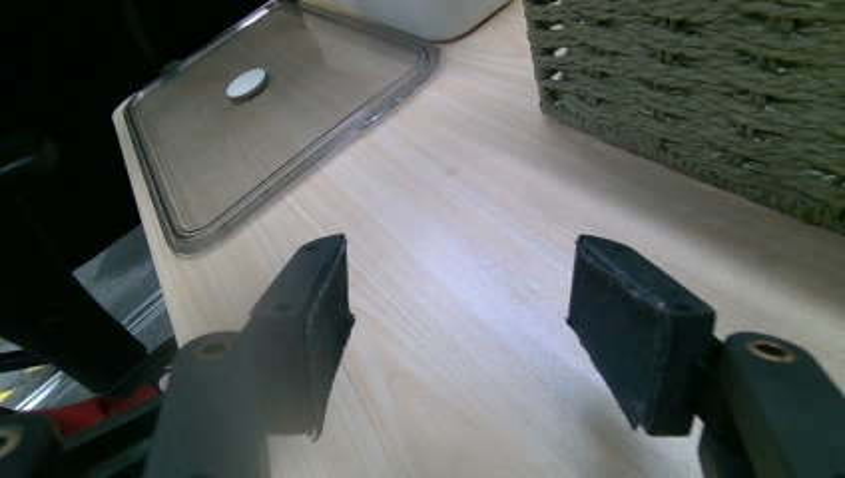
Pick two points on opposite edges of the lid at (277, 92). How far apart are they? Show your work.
Real span ≈ 20.3 cm
Edge pixels: (149, 189), (367, 24)
Span in pixels = sqrt((367 - 149)^2 + (189 - 24)^2) = 273 px
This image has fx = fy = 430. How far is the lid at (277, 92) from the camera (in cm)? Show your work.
Depth = focal length * real span / span in pixels = 430 * 20.3 / 273 = 32.0 cm
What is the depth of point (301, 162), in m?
0.254
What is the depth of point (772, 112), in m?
0.122
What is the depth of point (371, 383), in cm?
15.6
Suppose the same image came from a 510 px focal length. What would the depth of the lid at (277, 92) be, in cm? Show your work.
Depth = focal length * real span / span in pixels = 510 * 20.3 / 273 = 37.9 cm
